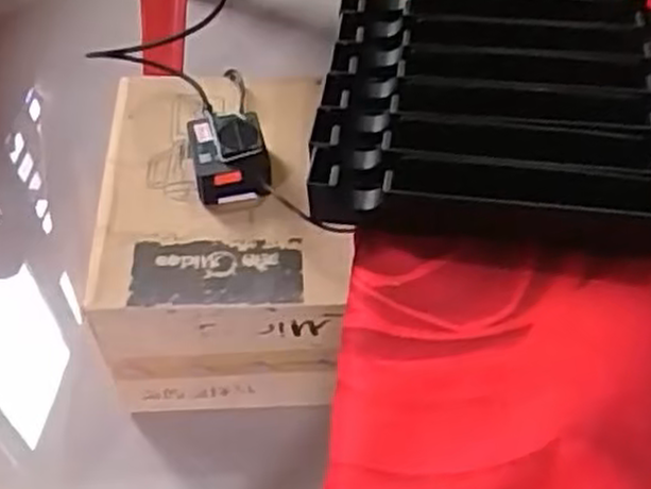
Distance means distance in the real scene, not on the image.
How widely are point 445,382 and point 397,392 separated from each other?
0.82 inches

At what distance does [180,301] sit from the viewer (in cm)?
73.8

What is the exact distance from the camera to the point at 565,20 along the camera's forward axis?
44.8 centimetres

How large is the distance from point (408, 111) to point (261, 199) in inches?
16.90

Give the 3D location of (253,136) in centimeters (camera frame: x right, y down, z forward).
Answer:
(-7.1, -10.6, 80.1)

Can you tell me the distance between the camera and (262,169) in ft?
2.655

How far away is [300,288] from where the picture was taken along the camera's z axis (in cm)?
74.9

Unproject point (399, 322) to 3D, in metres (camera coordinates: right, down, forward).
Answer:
(0.033, 0.035, 0.359)

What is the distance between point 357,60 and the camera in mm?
435

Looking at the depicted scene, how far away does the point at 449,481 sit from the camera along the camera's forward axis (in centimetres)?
31.2

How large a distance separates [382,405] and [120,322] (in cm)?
46.3

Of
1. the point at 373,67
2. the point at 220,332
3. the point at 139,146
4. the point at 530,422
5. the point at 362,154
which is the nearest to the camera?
the point at 530,422

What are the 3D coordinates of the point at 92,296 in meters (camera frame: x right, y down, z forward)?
(-0.210, 0.047, 0.735)

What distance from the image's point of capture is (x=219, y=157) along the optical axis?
802 millimetres

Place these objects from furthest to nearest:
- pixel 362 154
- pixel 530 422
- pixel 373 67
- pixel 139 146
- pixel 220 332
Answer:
1. pixel 139 146
2. pixel 220 332
3. pixel 373 67
4. pixel 362 154
5. pixel 530 422

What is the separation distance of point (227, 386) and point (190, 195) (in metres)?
0.204

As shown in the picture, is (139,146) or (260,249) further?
(139,146)

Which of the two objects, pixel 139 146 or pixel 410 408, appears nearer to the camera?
pixel 410 408

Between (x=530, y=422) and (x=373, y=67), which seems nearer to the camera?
(x=530, y=422)

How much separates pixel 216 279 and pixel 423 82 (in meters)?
0.396

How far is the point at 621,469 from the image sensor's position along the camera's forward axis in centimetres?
31.5

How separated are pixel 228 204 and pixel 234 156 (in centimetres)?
5.1

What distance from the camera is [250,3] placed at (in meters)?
1.407
